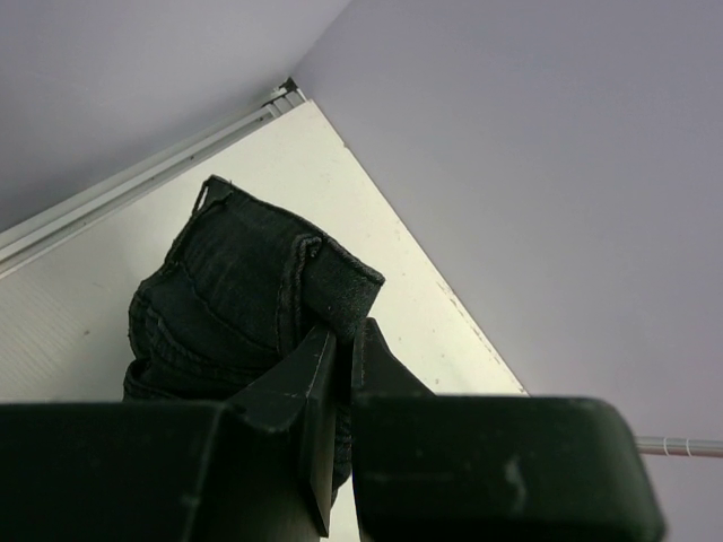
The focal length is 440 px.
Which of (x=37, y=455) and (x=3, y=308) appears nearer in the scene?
(x=37, y=455)

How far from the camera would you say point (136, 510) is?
29 millimetres

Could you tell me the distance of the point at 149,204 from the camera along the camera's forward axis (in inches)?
19.43

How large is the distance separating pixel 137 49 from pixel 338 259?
0.329 meters

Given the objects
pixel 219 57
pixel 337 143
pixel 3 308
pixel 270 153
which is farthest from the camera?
pixel 337 143

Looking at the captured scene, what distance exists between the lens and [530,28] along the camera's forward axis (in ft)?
1.580

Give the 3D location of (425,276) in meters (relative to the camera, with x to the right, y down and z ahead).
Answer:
(0.104, -0.001, 0.757)

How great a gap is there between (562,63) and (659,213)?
8.48 inches

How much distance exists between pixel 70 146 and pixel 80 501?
467mm

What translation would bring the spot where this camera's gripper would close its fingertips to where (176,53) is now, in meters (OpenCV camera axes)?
(-0.165, -0.220, 0.248)

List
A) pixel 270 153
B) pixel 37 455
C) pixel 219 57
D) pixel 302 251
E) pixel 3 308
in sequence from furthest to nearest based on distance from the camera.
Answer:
1. pixel 270 153
2. pixel 219 57
3. pixel 3 308
4. pixel 302 251
5. pixel 37 455

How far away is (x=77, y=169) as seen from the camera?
1.458 ft

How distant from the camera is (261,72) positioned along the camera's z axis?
588 millimetres

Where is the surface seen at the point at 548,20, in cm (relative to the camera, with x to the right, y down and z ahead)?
(19.7, -27.5, 46.9)

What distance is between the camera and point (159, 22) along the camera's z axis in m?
0.342

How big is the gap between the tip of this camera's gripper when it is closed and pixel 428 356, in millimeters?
578

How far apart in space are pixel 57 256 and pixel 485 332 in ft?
2.172

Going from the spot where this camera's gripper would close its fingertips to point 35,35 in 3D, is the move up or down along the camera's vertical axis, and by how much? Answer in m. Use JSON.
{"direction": "up", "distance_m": 0.166}

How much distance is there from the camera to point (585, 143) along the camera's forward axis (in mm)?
524

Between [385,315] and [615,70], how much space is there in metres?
0.419

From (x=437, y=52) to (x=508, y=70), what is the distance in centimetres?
9.3

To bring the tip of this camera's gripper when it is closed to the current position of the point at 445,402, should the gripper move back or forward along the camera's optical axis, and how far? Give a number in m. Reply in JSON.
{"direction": "back", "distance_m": 0.116}

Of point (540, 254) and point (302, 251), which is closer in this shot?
point (302, 251)

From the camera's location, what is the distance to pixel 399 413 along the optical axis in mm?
39

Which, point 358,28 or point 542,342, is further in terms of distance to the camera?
point 542,342

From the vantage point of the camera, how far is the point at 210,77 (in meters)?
0.490

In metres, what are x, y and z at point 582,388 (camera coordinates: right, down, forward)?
(0.384, 0.198, 0.772)
